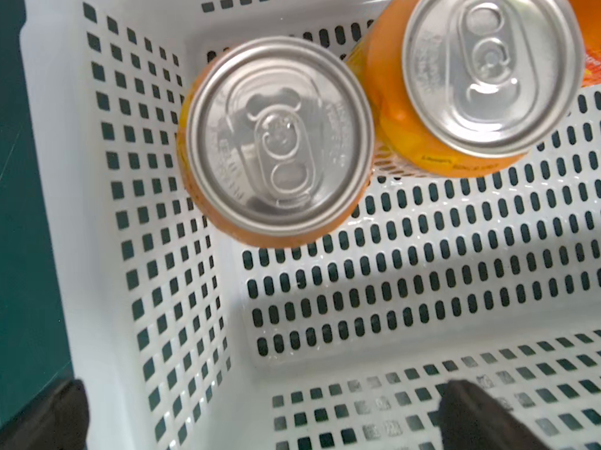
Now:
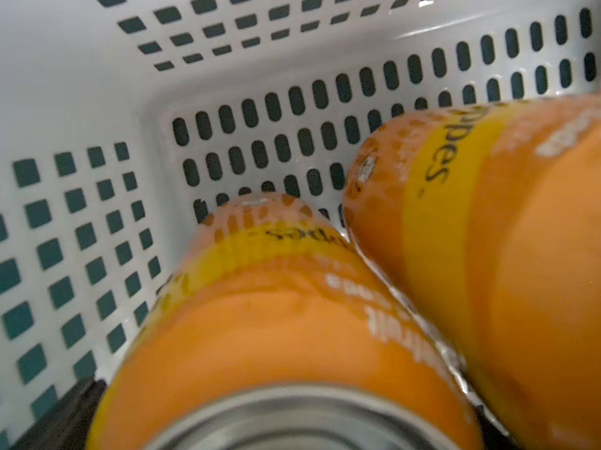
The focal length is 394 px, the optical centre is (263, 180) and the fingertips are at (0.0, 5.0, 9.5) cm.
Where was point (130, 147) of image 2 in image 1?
[179, 61]
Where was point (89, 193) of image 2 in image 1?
[158, 70]
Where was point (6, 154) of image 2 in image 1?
[125, 20]
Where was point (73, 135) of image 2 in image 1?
[153, 31]
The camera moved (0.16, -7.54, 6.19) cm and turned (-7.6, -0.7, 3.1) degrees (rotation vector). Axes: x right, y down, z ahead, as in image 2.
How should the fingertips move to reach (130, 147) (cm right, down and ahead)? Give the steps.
Same point in image 1: (179, 61)
Lens distortion: small
With the camera's turn undone = (179, 61) rotated by (7.6, 0.7, -3.1) degrees = (172, 7)
Disparity in y = 7 - 147 = -140 px
Pixels from centre = 7 - 180 = -173 px
Depth = (focal length · move down - pixels from centre · move ahead) / disparity = (394 · (-7.54) - (-173) · 6.19) / (-140) = (-2970.76 - (-1070.87)) / (-140) = -1899.89 / (-140) = 13.6 cm
Right of the camera = (x - centre x) · depth / focal length = (130 - 263) · 13.6 / 394 = -4.6 cm
Down from the camera = (y - centre y) · depth / focal length = (147 - 180) · 13.6 / 394 = -1.1 cm
From the fingertips = (right, down, depth) - fingertips = (-4.6, -1.1, 13.6) - (0.0, 5.0, 9.5) = (-4.6, -6.1, 4.1) cm
If I closed now, would that point be between the fingertips? no
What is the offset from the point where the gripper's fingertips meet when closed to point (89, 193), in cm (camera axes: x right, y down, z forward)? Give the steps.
Same point in image 1: (158, 70)
Lens distortion: small
With the camera's turn undone = (158, 70) rotated by (7.6, 0.7, -3.1) degrees = (151, 18)
Disparity in y = 18 - 193 = -175 px
Pixels from centre = 18 - 180 = -162 px
Depth = (focal length · move down - pixels from centre · move ahead) / disparity = (394 · (-7.54) - (-162) · 6.19) / (-175) = (-2970.76 - (-1002.78)) / (-175) = -1967.98 / (-175) = 11.2 cm
Right of the camera = (x - centre x) · depth / focal length = (89 - 263) · 11.2 / 394 = -4.9 cm
Down from the camera = (y - centre y) · depth / focal length = (193 - 180) · 11.2 / 394 = 0.4 cm
From the fingertips = (right, down, depth) - fingertips = (-4.9, 0.4, 11.2) - (0.0, 5.0, 9.5) = (-4.9, -4.6, 1.7) cm
If I closed now, would that point be between the fingertips? no
